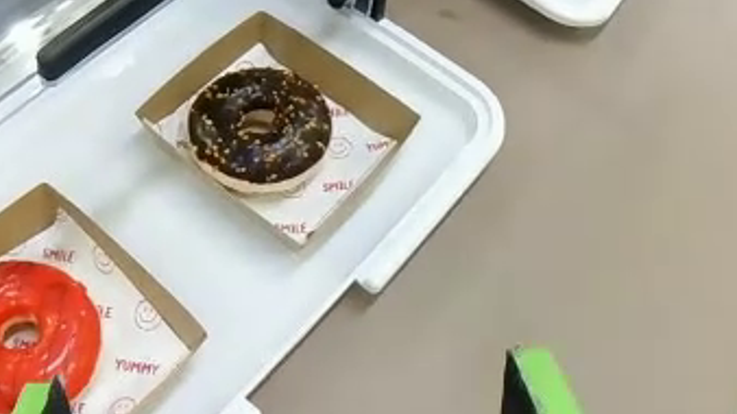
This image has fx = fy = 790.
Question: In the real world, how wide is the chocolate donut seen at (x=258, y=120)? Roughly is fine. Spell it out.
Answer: Ninety millimetres.

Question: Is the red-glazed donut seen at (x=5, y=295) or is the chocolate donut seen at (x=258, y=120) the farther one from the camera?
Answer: The chocolate donut.

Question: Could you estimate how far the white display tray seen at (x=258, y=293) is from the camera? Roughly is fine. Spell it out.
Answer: Four hundred sixty-nine millimetres.

